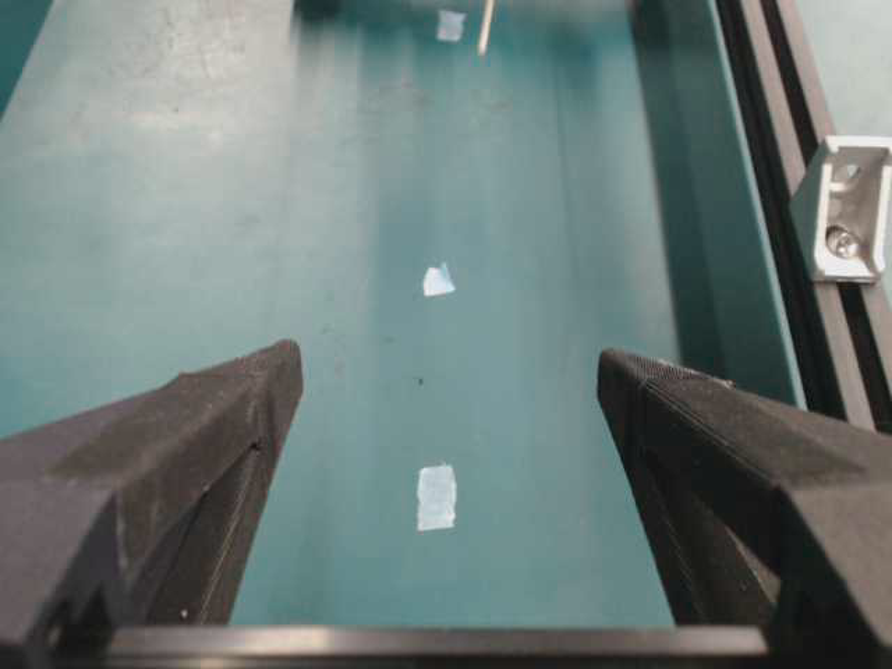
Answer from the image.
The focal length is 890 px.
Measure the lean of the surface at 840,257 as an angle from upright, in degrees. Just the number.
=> 88
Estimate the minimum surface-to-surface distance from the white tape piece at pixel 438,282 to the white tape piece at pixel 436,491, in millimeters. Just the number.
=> 57
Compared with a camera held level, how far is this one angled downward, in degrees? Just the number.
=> 57
